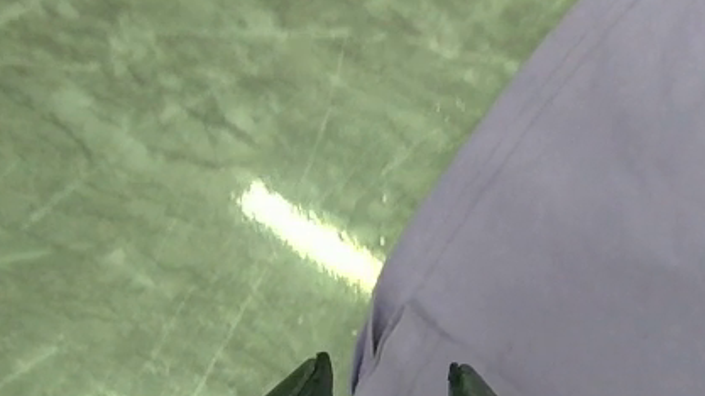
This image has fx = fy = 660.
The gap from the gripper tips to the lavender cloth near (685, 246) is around 188 mm.
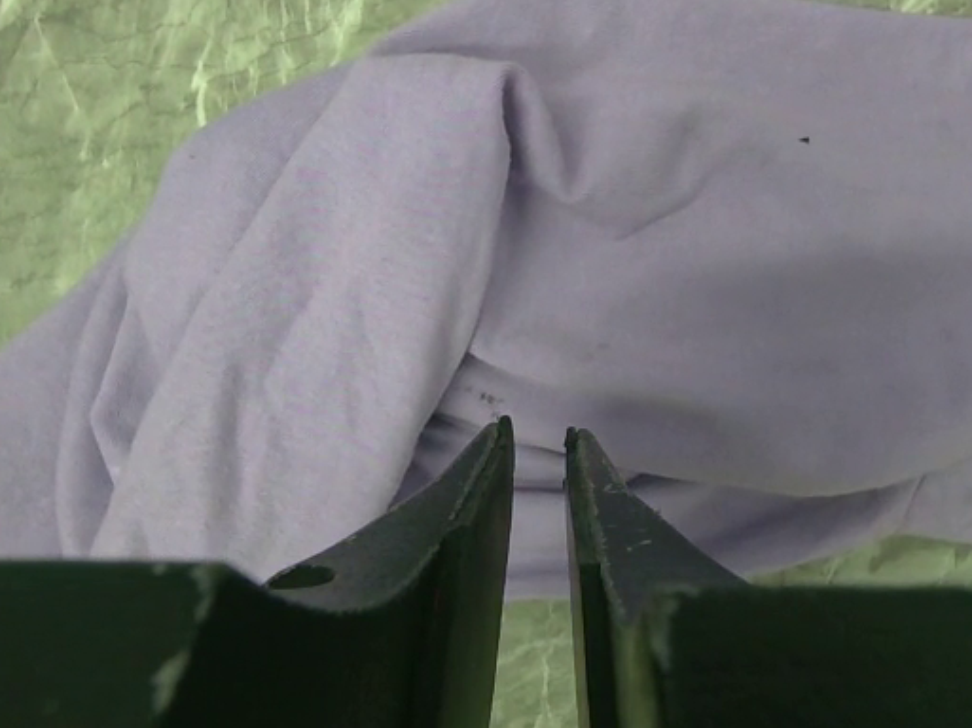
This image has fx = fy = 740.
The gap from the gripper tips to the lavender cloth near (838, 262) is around 101 mm.
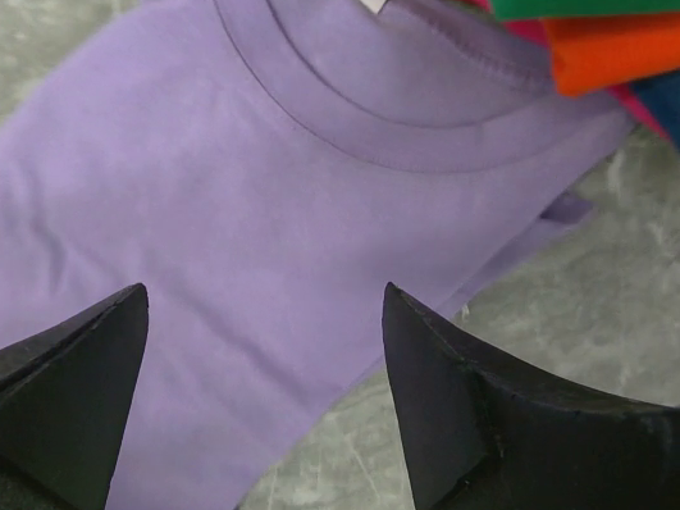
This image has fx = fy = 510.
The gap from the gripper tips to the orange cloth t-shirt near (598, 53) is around 122 mm.
